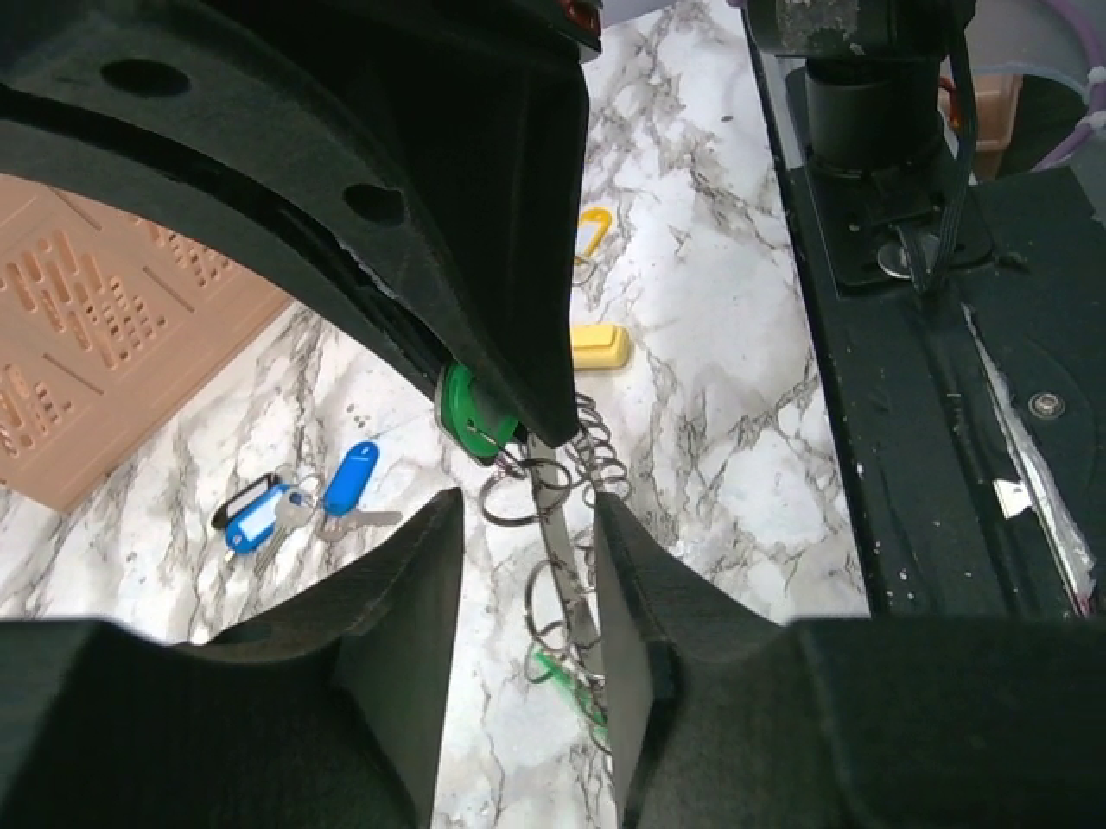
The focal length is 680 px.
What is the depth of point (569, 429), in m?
0.158
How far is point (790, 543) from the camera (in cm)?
27.9
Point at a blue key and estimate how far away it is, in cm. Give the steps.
Position in the image: (351, 479)
Edges: (333, 515), (369, 442)
Span in pixels = √((369 − 333)² + (515 − 442)²) = 81 px
Physical span ≈ 4.7 cm
Distance from the camera = focal length × physical span / span in pixels = 680 × 4.7 / 81 = 39.5 cm
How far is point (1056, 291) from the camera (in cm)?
29.5
